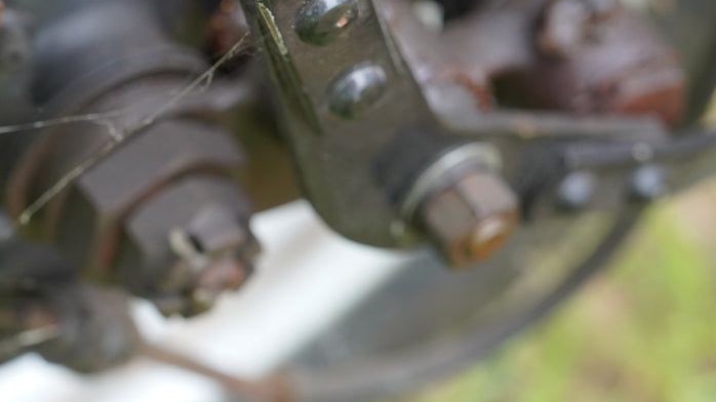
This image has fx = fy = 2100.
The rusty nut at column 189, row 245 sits forty centimetres from the camera.
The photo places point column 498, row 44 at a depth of forty-five centimetres.
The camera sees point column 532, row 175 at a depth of forty-four centimetres.
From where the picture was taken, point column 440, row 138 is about thirty-nine centimetres away.
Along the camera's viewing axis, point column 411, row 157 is thirty-nine centimetres out.
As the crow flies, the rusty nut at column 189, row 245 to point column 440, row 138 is five centimetres.
